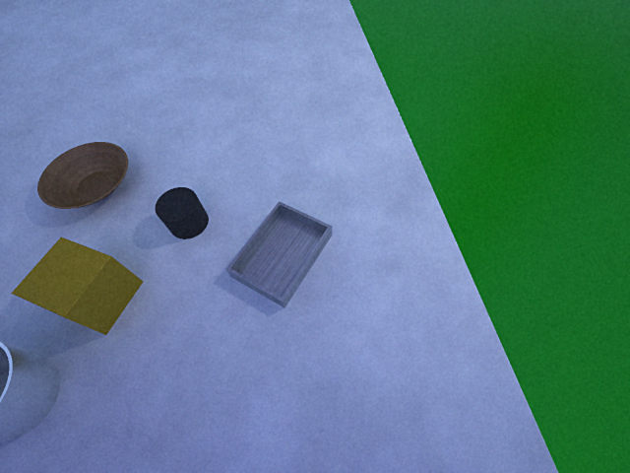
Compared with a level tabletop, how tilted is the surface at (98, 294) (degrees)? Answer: 90°
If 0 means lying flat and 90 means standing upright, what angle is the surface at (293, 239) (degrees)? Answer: 0°
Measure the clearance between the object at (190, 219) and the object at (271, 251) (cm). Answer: 5 centimetres
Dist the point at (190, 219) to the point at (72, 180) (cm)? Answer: 16 centimetres
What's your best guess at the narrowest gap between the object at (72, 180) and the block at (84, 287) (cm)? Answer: 5 centimetres
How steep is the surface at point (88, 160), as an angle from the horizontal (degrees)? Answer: 41°
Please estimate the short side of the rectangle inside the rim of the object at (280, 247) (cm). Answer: 5 centimetres
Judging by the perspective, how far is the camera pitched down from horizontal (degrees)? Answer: 59°
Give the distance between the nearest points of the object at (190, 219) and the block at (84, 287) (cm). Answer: 5 centimetres
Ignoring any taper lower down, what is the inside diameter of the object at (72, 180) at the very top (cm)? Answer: 8 centimetres
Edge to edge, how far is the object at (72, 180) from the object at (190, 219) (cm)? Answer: 6 centimetres
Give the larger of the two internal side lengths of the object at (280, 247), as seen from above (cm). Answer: 8 centimetres
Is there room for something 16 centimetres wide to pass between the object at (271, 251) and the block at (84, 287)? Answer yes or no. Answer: No
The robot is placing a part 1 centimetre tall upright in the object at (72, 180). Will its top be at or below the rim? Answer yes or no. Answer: Yes
